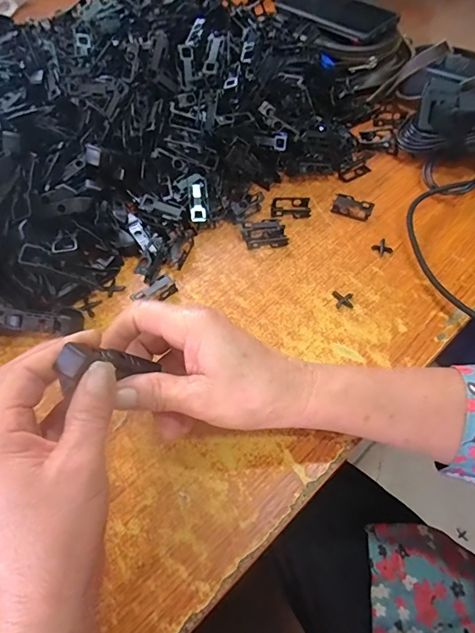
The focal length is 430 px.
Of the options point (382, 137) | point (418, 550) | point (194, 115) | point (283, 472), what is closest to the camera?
point (283, 472)

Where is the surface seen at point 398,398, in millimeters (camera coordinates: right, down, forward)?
(101, 51, 267)

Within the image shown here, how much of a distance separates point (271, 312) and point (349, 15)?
50.7 cm

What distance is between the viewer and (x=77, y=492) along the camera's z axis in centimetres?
20.7

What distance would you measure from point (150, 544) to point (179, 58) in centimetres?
43.3

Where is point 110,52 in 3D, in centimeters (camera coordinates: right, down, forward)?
(-13.2, -27.6, 44.5)

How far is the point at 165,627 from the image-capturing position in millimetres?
247

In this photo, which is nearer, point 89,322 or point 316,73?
point 89,322

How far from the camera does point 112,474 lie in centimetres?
29.7

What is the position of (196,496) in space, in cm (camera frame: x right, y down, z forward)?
(-2.8, 12.2, 28.7)

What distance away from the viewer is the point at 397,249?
410 mm

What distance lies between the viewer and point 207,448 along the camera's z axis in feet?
1.003

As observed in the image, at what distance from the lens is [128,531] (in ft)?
0.905

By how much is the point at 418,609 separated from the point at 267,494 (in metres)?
0.197

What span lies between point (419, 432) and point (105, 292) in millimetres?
279

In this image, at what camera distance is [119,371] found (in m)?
0.258

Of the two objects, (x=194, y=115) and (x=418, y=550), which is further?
(x=194, y=115)

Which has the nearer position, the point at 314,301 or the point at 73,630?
the point at 73,630

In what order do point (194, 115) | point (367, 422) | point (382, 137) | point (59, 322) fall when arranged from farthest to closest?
1. point (382, 137)
2. point (194, 115)
3. point (59, 322)
4. point (367, 422)

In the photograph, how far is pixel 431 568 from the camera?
0.372m

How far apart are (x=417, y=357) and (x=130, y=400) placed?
0.227m

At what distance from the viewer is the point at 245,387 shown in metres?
0.249

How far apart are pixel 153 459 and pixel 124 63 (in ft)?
1.296
